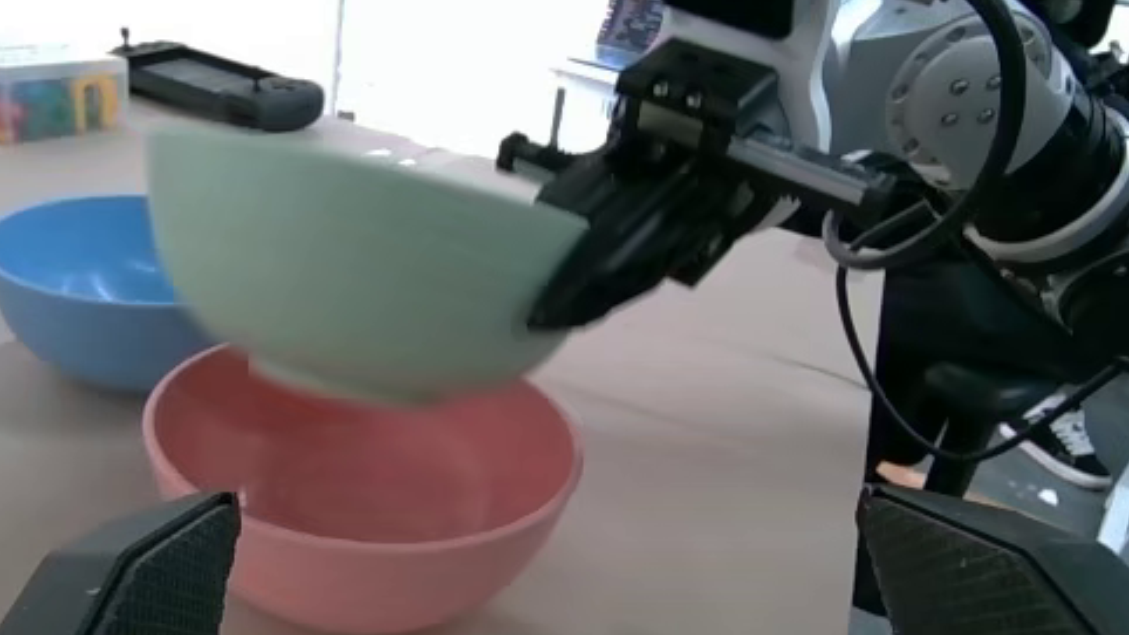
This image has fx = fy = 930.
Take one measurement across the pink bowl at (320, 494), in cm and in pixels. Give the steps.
Physical span ≈ 11.4 cm
Edges: (156, 475), (554, 522)
Apparent span = √((554 − 156)² + (522 − 475)²) = 401 px
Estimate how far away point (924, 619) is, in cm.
8.6
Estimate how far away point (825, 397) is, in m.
0.49
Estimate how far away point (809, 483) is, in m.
0.40
